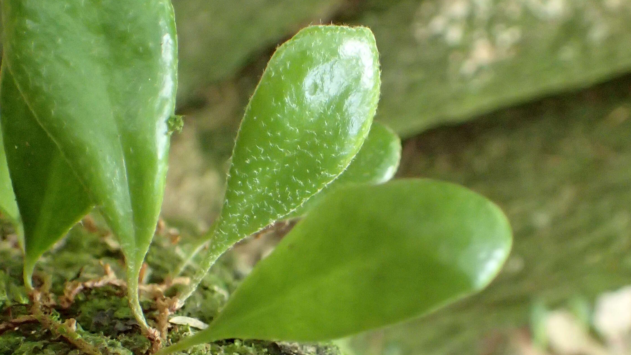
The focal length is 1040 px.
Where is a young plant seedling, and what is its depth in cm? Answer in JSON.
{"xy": [276, 158], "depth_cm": 9.2}
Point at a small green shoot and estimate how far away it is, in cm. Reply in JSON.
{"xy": [90, 63], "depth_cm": 8.8}
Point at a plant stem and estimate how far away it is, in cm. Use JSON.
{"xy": [135, 297], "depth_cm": 9.5}
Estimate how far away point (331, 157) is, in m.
0.093
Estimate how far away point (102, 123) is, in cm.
8.9
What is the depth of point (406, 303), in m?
0.077
